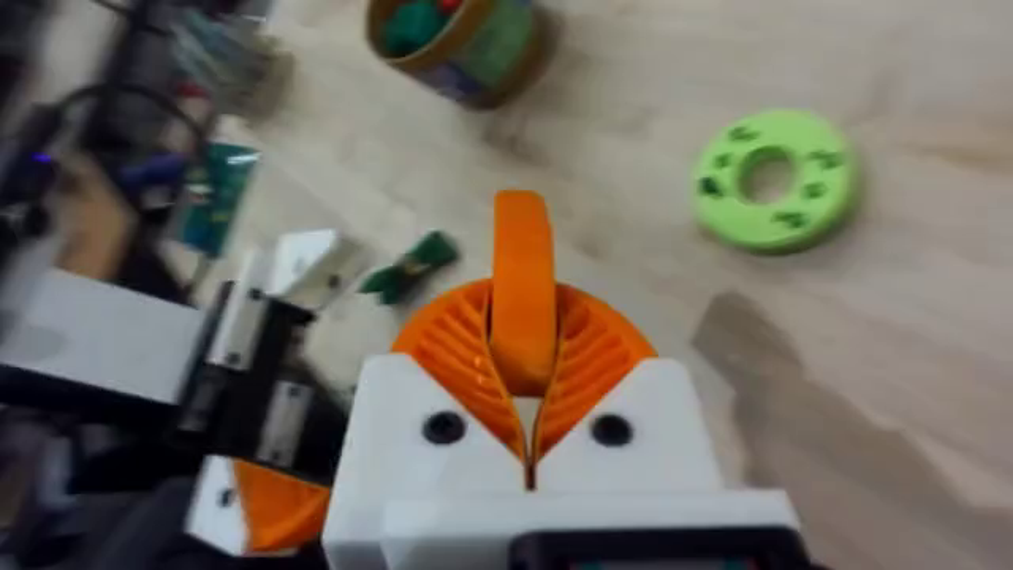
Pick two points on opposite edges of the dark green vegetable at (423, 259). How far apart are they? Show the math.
True size ≈ 8.6 cm
Edge pixels: (375, 295), (451, 240)
Size in pixels = √((451 − 375)² + (295 − 240)²) = 94 px
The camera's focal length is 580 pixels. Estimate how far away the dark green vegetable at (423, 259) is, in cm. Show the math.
Distance from the camera = focal length × true size ÷ size in pixels = 580 × 8.6 ÷ 94 = 53.1 cm
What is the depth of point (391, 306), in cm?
55.4
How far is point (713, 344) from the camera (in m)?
0.352
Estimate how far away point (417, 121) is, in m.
0.609
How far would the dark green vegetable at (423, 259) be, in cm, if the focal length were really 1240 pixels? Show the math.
Distance from the camera = focal length × true size ÷ size in pixels = 1240 × 8.6 ÷ 94 = 113.4 cm
